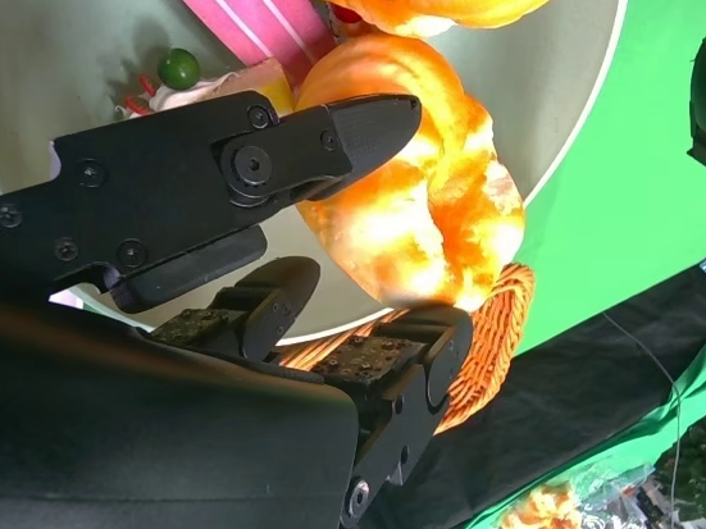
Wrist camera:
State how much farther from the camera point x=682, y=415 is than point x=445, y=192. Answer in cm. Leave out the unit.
75.4
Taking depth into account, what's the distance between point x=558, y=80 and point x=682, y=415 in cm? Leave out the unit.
96.4
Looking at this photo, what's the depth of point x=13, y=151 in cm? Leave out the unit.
13.2
